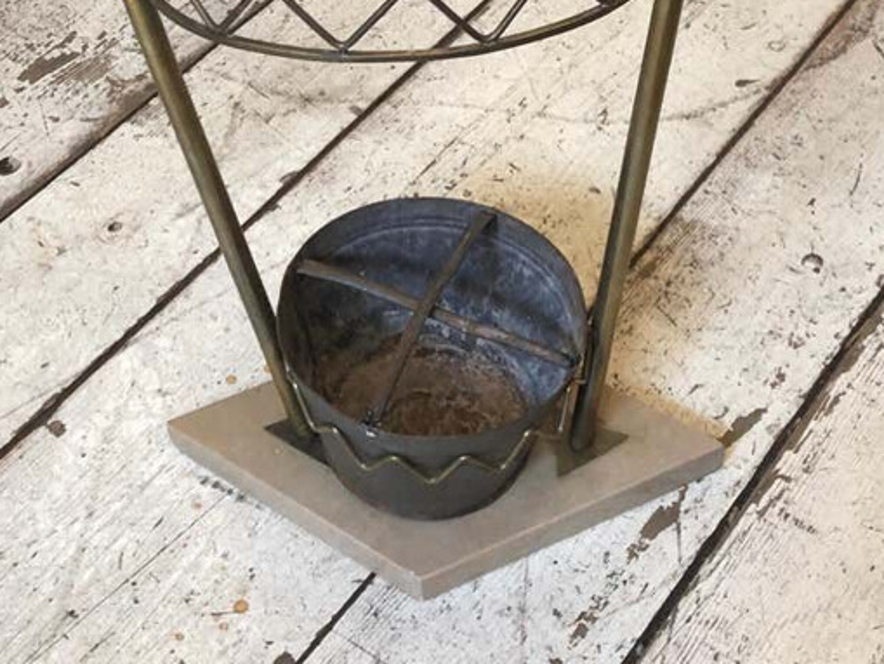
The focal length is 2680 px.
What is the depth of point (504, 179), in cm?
178.0
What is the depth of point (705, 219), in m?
1.740
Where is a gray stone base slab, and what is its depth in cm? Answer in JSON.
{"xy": [468, 536], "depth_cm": 150.1}
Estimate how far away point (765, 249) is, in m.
1.717
